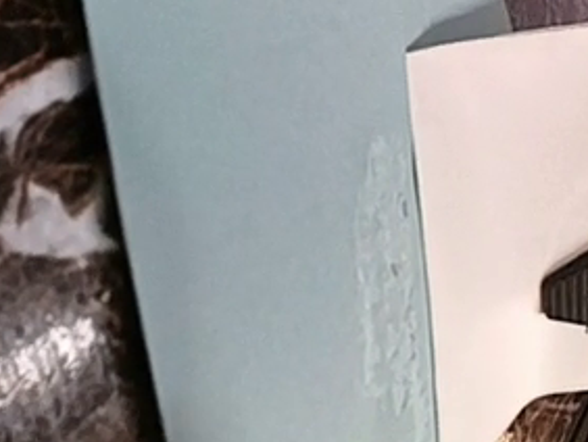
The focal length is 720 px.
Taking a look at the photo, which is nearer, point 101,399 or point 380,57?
point 101,399

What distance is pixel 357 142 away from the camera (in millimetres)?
140

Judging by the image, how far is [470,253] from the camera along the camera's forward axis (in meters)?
0.191

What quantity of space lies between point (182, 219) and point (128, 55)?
0.025 meters

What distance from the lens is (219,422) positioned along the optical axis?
11.1cm

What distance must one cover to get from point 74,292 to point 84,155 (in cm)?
1.8

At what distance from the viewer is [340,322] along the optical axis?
0.139 metres

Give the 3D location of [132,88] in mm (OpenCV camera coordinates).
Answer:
(-21, -18, 92)

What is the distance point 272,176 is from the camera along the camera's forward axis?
11.7 cm

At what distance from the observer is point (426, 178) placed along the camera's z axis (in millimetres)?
167

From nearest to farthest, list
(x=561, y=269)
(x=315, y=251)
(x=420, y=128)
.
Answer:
1. (x=315, y=251)
2. (x=420, y=128)
3. (x=561, y=269)

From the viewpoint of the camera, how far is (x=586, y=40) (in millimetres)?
187

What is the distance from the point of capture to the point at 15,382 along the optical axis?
0.081 metres

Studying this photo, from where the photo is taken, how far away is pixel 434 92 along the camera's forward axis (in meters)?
0.167

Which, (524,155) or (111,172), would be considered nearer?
(111,172)

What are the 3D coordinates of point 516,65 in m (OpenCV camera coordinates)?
(0.061, -0.041, 0.187)

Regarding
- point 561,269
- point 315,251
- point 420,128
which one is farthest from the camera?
point 561,269

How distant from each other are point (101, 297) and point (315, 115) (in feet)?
0.177

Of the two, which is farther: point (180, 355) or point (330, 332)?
point (330, 332)

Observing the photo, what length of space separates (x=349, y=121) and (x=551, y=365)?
0.144 m

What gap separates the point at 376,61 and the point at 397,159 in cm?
2.2

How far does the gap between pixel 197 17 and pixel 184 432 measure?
0.062m

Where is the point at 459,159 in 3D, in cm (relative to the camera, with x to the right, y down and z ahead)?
(4.3, -1.5, 18.0)
